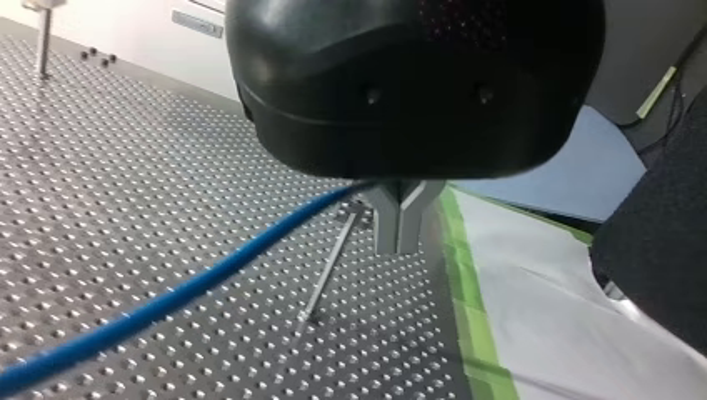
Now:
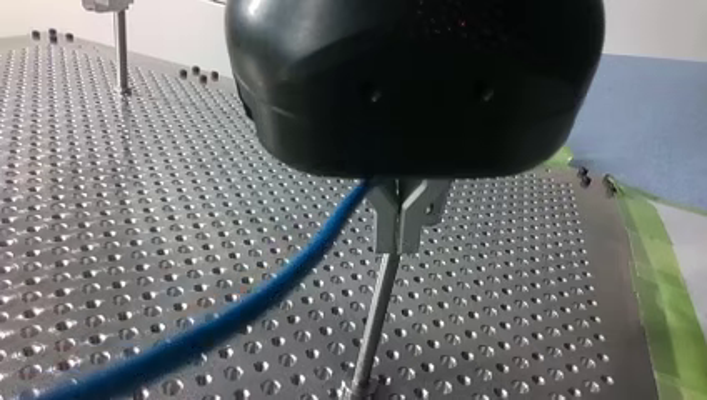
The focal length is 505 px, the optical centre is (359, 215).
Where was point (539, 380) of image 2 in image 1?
[398, 305]
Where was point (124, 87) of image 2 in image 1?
[43, 72]
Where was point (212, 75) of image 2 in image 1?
[110, 59]
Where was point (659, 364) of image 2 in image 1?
[455, 294]
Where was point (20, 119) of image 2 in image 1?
out of view
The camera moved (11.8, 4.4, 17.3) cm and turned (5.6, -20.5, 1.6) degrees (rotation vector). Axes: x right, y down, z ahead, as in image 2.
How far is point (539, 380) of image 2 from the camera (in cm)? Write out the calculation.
In image 1: (398, 305)
Lens distortion: small
Without the rotation = (398, 305) rotated by (-5.6, 20.5, -1.6) degrees = (601, 366)
Shift in x = 601 − 539 = 62 px
Pixels from centre = 601 − 359 = 242 px
Depth = (focal length × move right − pixels from centre × move ahead) ÷ shift = (505 × 11.8 − 242 × 17.3) ÷ 62 = (5959 − 4186.6) ÷ 62 = 1772.4 ÷ 62 = 28.6 cm
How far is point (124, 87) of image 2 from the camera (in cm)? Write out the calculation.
In image 1: (43, 72)
Lens distortion: small
Without the rotation = (43, 72) rotated by (-5.6, 20.5, -1.6) degrees = (257, 145)
Shift in x = 257 − 124 = 133 px
Pixels from centre = 257 − 359 = -102 px
Depth = (focal length × move right − pixels from centre × move ahead) ÷ shift = (505 × 11.8 − (-102) × 17.3) ÷ 133 = (5959 − (-1764.6)) ÷ 133 = 7723.6 ÷ 133 = 58.1 cm
